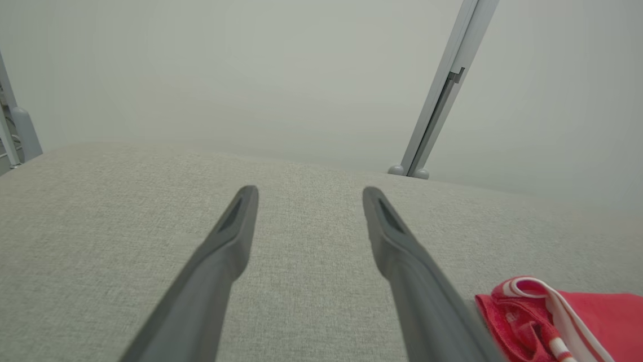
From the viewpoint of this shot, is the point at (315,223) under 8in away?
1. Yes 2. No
2
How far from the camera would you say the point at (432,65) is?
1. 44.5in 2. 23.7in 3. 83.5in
2
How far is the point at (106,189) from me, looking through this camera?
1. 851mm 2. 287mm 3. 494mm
2
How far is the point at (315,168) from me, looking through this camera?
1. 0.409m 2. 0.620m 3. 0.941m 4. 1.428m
1
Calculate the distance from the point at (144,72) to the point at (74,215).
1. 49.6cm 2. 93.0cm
1
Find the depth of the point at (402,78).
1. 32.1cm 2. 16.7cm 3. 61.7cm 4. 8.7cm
3
